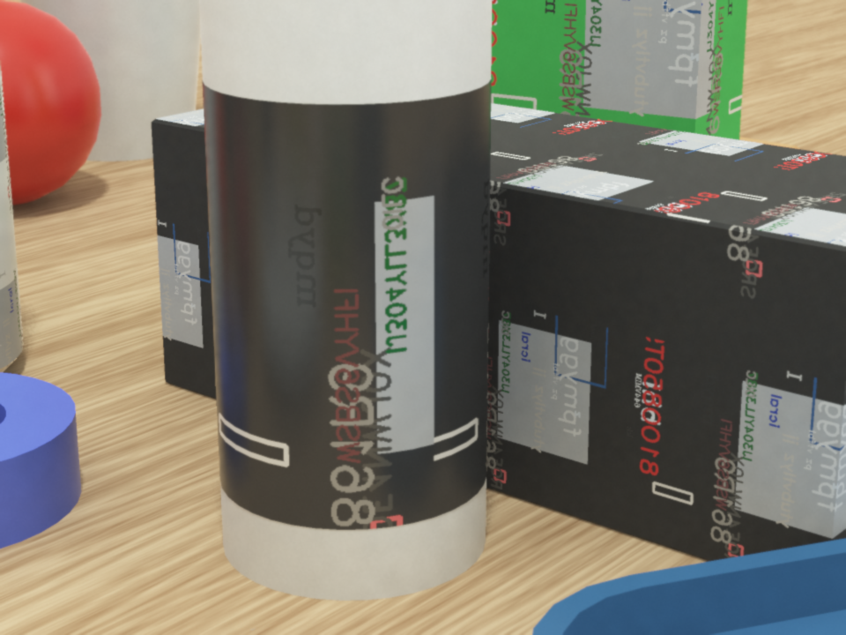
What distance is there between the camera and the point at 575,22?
1.548 feet

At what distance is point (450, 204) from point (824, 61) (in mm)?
669

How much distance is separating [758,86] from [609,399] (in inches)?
21.31

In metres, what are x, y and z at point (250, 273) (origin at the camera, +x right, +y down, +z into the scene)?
(-0.032, -0.008, 0.300)

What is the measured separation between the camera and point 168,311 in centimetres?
41.9

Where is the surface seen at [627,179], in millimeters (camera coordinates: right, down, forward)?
(43, -29, 343)

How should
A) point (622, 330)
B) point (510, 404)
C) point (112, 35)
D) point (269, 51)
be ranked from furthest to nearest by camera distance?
point (112, 35) > point (510, 404) > point (622, 330) > point (269, 51)

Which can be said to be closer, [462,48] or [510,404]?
[462,48]

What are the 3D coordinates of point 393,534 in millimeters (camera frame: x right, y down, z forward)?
(-6, 41, 312)

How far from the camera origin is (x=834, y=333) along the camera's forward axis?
298mm

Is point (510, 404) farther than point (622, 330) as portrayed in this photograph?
Yes

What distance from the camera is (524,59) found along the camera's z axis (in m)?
0.484

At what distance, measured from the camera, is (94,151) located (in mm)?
677

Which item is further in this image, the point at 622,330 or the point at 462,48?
the point at 622,330

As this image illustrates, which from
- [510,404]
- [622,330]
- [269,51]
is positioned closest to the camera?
[269,51]

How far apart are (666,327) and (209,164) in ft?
0.311

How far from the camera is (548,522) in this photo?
1.140 feet

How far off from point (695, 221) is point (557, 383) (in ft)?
0.166

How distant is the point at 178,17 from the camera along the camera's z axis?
26.35 inches

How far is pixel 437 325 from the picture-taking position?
0.303m

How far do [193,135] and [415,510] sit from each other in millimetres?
130

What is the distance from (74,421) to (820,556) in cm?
16.0

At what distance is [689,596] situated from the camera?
0.291 m
